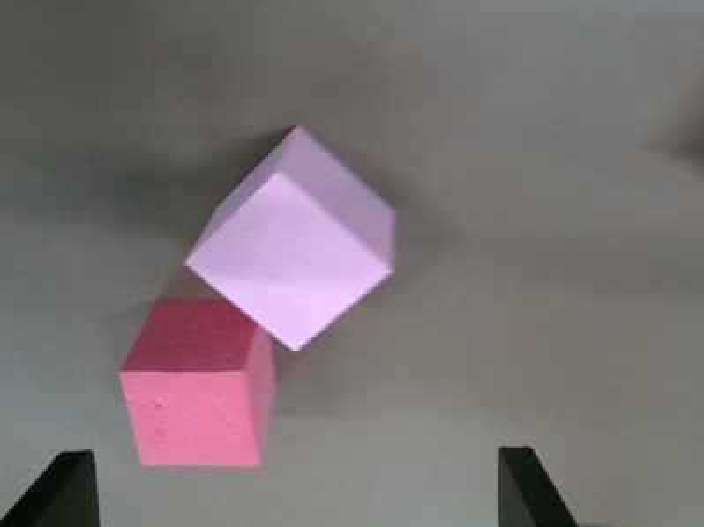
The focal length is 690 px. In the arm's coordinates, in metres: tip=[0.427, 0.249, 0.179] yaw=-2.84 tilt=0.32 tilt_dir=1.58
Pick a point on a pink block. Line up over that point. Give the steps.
Pink block: pixel (297, 244)
Spot straight below the gripper: (341, 236)
Offset right in the picture ≈ -0.018 m
Offset up in the picture ≈ -0.005 m
Picture right, in the arm's axes = (cos(yaw), sin(yaw)) = (cos(-2.84), sin(-2.84)) = (-0.955, -0.297)
Picture up, in the arm's axes = (-sin(yaw), cos(yaw)) = (0.297, -0.955)
Move = offset right * picture right + offset up * picture up = -0.018 * (-0.955, -0.297) + (-0.005) * (0.297, -0.955) = (0.016, 0.010) m
Goal = tip + move = (0.427, 0.249) + (0.016, 0.010) = (0.443, 0.259) m
Distance to move = sqrt(0.016^2 + 0.010^2) = 0.019 m
Lined up before the move (within 0.02 m)? 0.019 < 0.02, so yes
